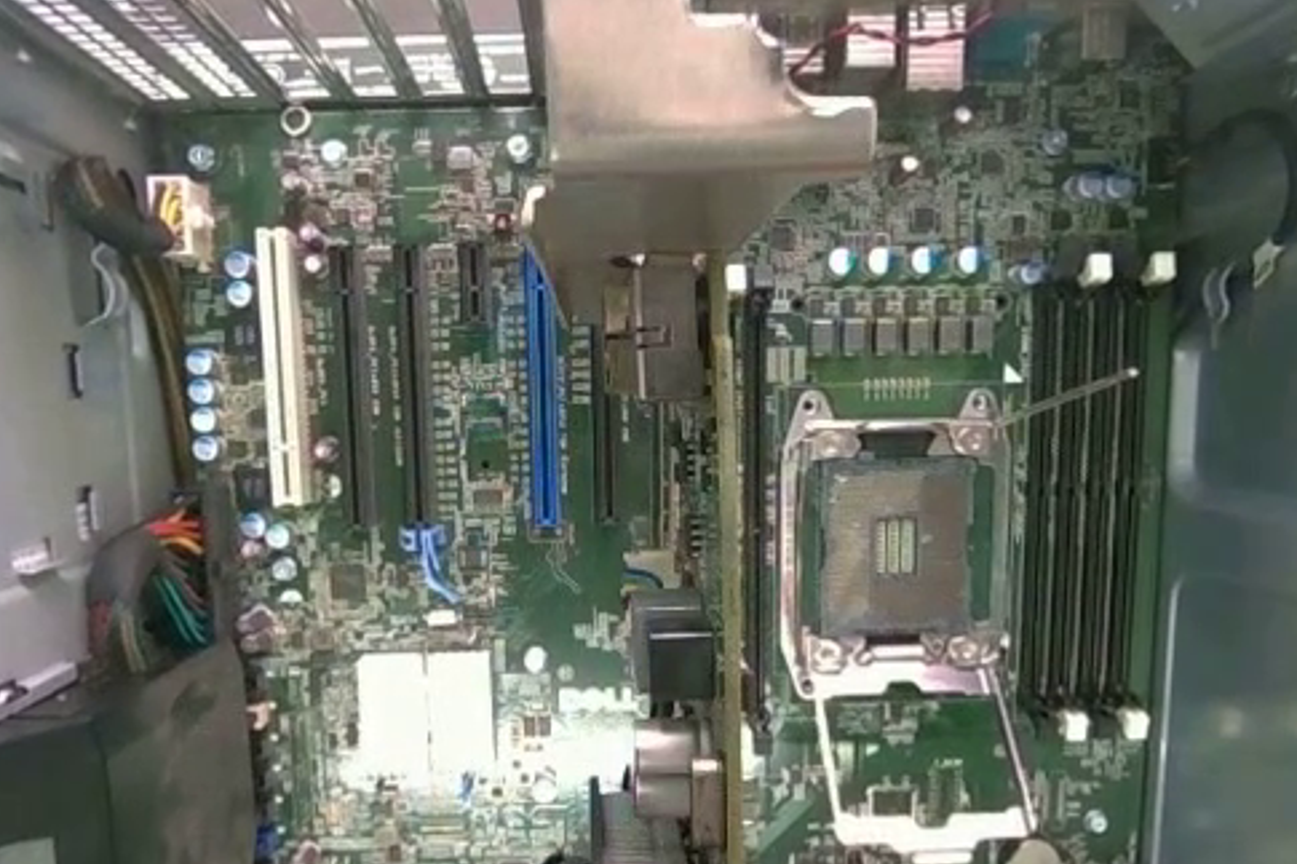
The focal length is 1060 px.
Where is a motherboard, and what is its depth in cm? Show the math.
Position in the image: (458, 512)
Edges: (237, 537), (1159, 465)
Size in pixels = √((1159 − 237)² + (537 − 465)²) = 925 px
True size ≈ 30.6 cm
Depth = focal length × true size ÷ size in pixels = 1060 × 30.6 ÷ 925 = 35.1 cm
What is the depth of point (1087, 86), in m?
0.330
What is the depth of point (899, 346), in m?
0.341
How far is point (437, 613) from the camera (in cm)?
35.0
